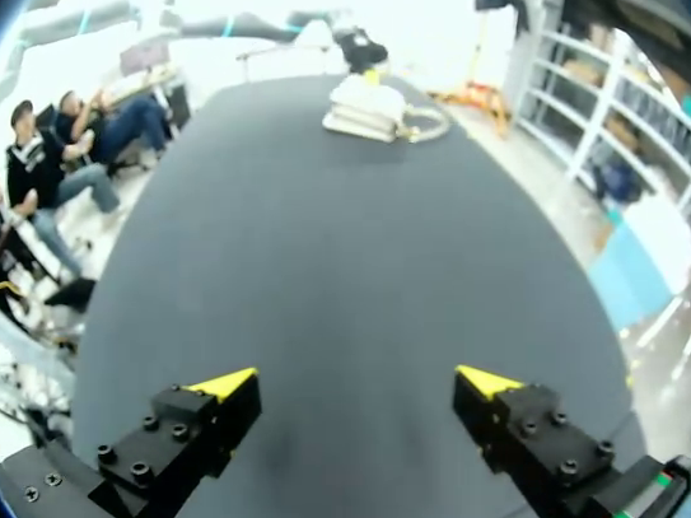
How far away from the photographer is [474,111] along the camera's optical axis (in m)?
2.823

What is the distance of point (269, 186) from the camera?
369 mm

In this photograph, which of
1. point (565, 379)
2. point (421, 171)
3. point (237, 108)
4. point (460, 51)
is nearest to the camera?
point (565, 379)

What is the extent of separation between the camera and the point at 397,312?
9.83 inches

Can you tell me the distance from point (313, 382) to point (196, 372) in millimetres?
108

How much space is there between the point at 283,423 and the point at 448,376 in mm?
146

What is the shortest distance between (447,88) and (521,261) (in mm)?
3096

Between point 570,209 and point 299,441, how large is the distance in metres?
2.531

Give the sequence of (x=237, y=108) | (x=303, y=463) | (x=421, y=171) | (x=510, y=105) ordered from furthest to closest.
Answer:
(x=510, y=105) → (x=237, y=108) → (x=421, y=171) → (x=303, y=463)

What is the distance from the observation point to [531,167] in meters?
2.040

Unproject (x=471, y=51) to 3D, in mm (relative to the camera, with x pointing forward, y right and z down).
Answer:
(2089, 1341, -2312)

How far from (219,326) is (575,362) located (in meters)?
0.385

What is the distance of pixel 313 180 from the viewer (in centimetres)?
37.9

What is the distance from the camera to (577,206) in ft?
5.688

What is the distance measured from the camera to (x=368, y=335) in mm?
235

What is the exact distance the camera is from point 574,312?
24.8 cm

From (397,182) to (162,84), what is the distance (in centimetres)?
267.0

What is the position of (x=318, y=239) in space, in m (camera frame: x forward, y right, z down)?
(0.305, -0.030, -0.022)

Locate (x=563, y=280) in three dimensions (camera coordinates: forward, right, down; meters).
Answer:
(0.280, 0.294, 0.025)

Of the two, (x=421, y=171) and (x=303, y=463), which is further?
(x=421, y=171)

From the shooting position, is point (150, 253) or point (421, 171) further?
point (421, 171)

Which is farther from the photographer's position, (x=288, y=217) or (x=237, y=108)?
(x=237, y=108)

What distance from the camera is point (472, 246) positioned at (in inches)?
12.18
